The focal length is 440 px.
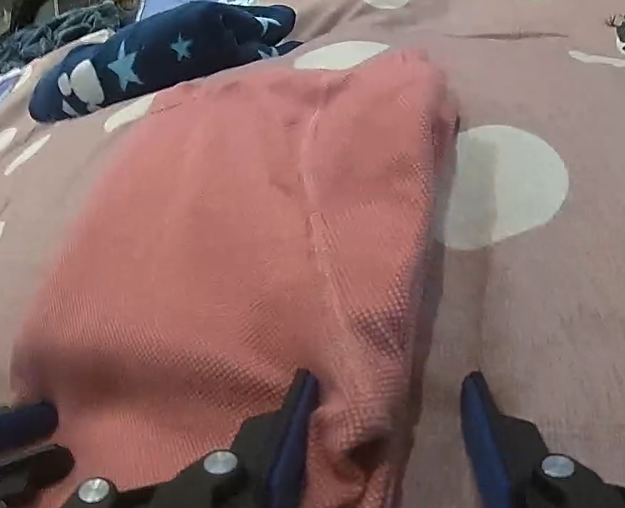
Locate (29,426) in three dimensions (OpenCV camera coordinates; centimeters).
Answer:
(-12.1, 6.7, 14.3)

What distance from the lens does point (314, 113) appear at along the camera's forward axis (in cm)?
20.1

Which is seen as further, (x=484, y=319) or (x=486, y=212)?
(x=486, y=212)

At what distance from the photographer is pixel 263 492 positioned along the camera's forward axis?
0.241 feet

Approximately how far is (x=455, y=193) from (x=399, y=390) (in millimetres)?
83

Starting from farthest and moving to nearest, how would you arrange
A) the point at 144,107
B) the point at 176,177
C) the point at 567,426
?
1. the point at 144,107
2. the point at 176,177
3. the point at 567,426

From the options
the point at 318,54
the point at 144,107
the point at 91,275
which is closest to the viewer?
the point at 91,275

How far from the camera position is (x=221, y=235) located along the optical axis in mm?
166

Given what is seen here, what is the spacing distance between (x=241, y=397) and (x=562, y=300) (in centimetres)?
9.9

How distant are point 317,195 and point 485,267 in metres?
0.07

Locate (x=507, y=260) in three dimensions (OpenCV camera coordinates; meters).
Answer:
(0.061, 0.002, 0.129)

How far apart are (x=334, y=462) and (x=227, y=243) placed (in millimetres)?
93

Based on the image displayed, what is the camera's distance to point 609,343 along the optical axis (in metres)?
0.10

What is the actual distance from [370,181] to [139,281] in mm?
95

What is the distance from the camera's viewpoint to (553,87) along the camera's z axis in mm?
196

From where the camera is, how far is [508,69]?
0.22 metres

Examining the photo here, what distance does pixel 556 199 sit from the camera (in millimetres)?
138

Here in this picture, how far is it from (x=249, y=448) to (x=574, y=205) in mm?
130

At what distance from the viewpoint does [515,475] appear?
6.8 centimetres

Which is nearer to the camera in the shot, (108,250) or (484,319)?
(484,319)

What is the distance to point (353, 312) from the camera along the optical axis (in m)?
0.11

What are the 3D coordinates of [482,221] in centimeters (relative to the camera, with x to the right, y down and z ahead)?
(5.8, -1.2, 14.3)

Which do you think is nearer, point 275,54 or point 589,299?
point 589,299
